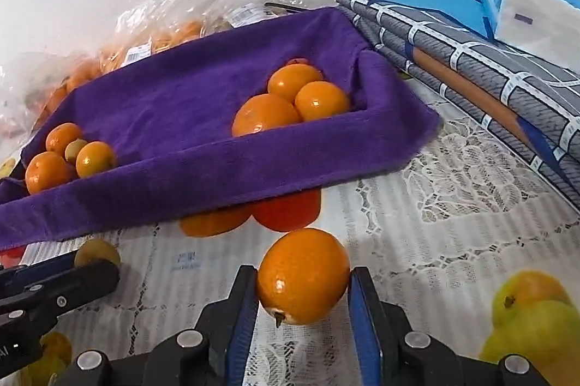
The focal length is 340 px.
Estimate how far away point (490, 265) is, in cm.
12.9
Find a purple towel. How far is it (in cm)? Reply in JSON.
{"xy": [165, 111], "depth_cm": 28.4}
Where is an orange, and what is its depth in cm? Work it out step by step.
Location: (304, 269)
Edges: (267, 311), (338, 241)
Size in pixels = √((338 − 267)² + (311 − 241)²) = 100 px
True size ≈ 3.4 cm
Depth = focal length × true size ÷ size in pixels = 340 × 3.4 ÷ 100 = 11.6 cm
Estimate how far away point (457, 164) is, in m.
0.174
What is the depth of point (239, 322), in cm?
8.7
